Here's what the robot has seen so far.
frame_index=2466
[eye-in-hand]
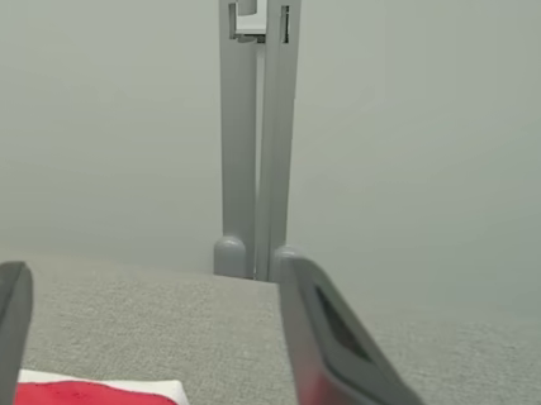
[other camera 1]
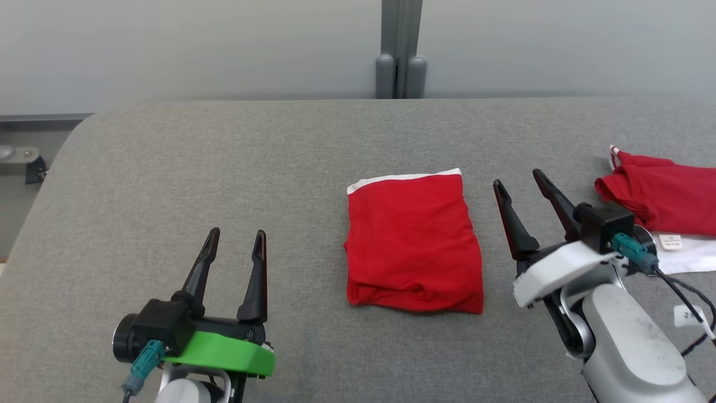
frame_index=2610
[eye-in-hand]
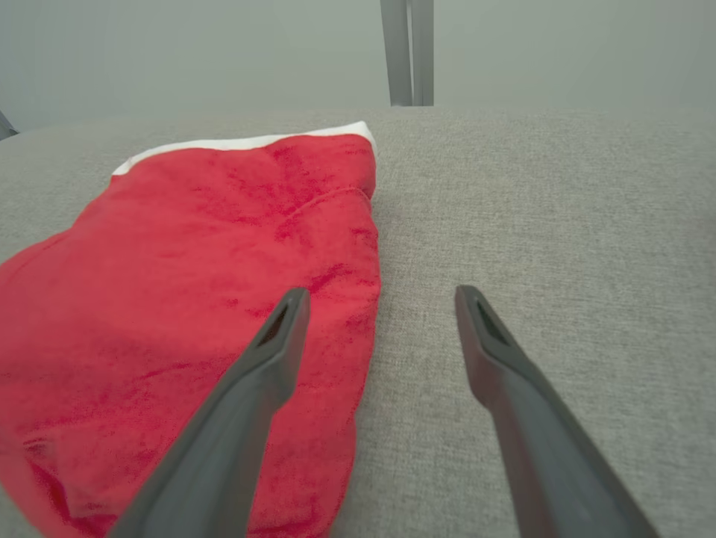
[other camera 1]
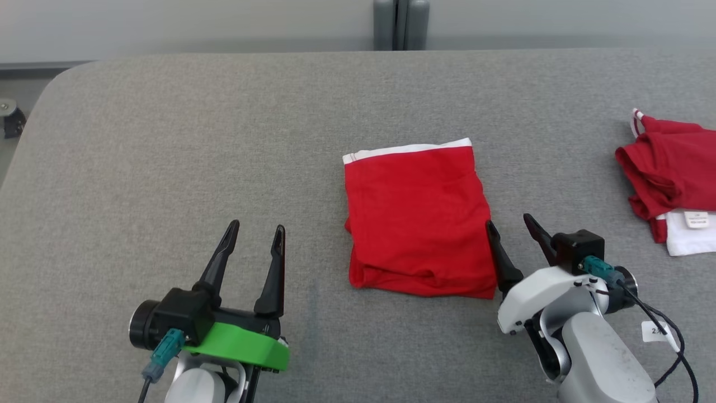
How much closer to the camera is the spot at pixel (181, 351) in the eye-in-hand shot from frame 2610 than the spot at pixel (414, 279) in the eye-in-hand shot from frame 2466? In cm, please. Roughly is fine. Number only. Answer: 59
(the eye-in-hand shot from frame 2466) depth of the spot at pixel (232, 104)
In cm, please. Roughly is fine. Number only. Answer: 68
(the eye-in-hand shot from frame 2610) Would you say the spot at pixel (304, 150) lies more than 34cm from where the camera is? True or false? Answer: false
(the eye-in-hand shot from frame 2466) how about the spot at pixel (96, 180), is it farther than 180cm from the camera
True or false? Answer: false
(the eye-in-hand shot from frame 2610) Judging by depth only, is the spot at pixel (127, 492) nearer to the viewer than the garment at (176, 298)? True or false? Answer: true
